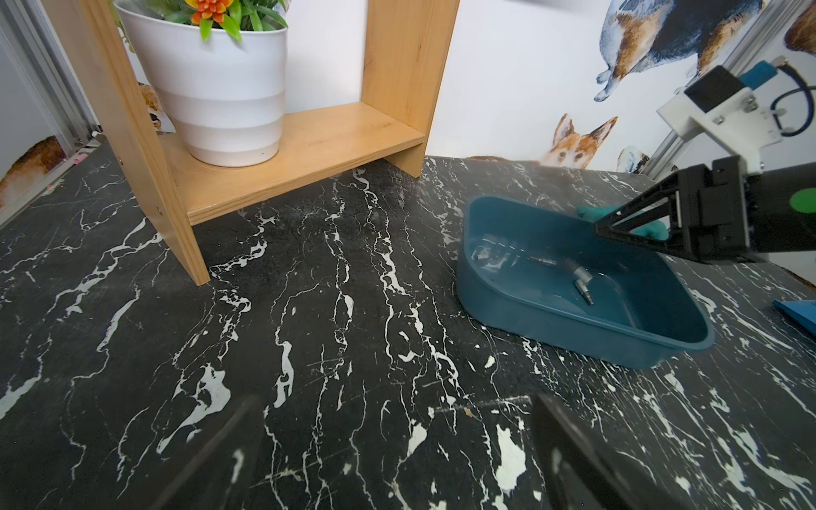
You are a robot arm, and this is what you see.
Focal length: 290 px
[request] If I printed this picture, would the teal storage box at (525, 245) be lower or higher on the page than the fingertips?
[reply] higher
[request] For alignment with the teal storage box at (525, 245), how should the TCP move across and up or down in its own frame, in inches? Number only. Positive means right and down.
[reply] [+6.8, +3.4]
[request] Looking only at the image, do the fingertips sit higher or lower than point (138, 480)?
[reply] higher
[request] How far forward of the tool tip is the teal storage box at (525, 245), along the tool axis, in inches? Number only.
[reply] 11.4
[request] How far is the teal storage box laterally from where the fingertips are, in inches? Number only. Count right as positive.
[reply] +6.8
